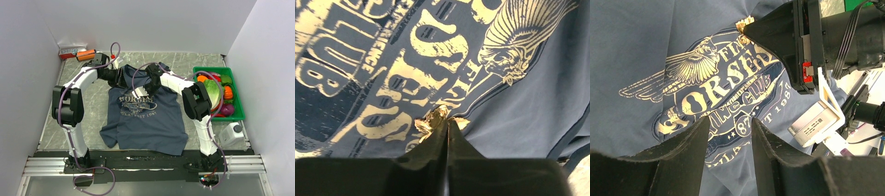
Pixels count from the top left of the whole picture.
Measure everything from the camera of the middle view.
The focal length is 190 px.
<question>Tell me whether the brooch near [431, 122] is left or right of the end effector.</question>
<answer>left</answer>
